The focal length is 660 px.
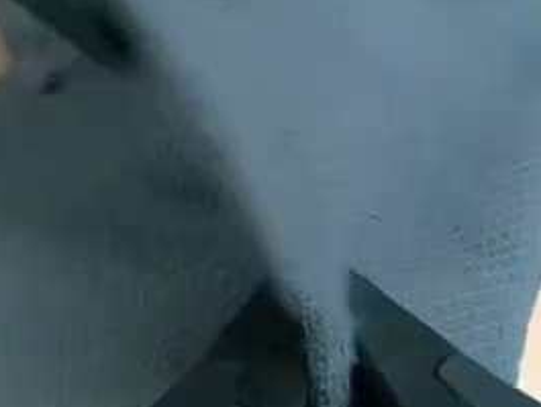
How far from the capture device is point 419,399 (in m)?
0.064

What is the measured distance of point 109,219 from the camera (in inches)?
7.83

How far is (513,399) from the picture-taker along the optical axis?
0.213ft

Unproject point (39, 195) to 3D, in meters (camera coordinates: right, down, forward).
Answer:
(-0.072, -0.003, 0.204)

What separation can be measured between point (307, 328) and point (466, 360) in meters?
0.019

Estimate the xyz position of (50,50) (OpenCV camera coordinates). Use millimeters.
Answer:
(-75, -52, 220)

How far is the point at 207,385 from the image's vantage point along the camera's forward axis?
6.5 cm

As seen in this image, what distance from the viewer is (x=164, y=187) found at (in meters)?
0.197

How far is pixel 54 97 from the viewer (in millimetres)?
216

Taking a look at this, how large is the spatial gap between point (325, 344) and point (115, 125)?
14.4cm

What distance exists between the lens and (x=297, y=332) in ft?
0.258

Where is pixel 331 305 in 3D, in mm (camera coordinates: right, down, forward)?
(8, 13, 88)

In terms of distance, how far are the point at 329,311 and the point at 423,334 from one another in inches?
0.51

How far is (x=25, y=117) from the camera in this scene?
21.5 centimetres

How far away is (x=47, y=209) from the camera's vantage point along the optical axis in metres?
0.203
